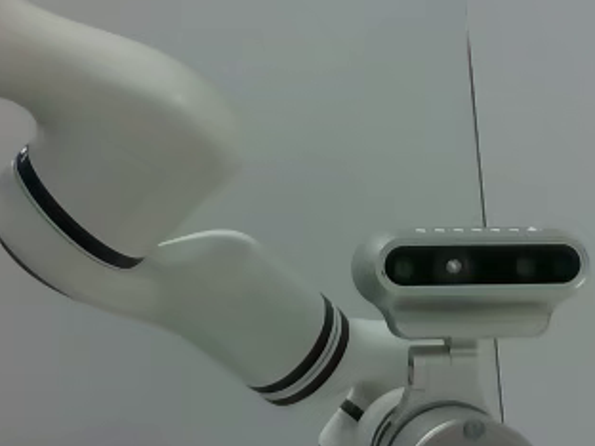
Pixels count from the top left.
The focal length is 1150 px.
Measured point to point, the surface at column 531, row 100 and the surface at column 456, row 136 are 54 mm apart.
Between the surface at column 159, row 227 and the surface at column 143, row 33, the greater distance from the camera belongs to the surface at column 143, row 33.
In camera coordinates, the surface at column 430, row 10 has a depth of 746 mm.
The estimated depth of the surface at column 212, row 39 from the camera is 750 mm.
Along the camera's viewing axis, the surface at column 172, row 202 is 460 mm out.
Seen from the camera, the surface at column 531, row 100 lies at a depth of 744 mm.
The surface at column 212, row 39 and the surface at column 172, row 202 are 310 mm apart.
